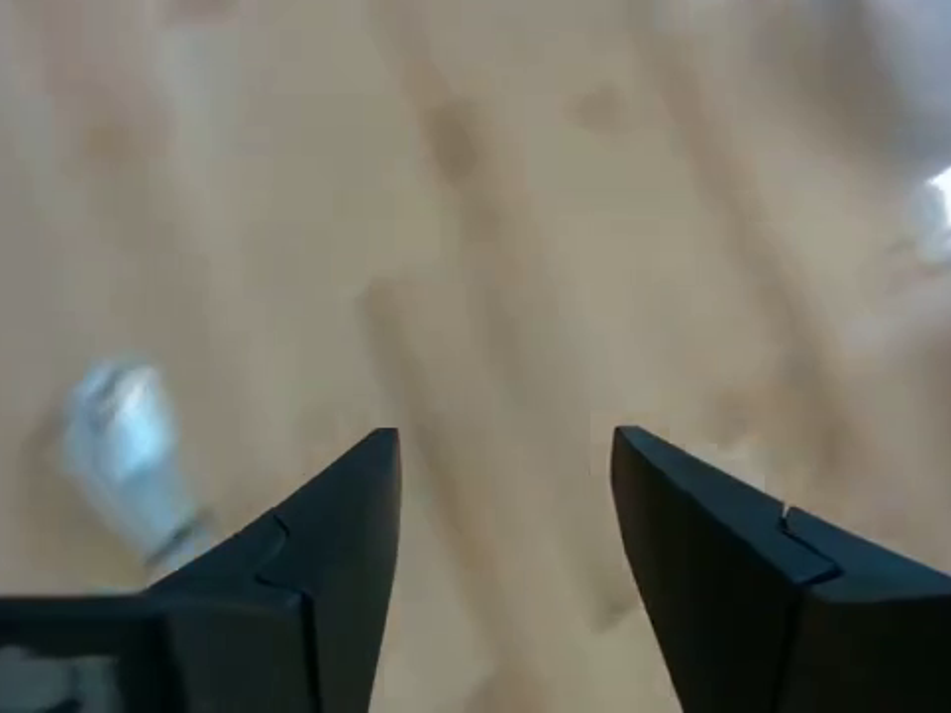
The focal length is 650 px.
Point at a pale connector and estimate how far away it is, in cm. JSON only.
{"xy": [127, 456], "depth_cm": 21.7}
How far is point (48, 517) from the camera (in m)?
0.222
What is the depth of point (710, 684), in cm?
7.7
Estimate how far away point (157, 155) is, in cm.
24.7
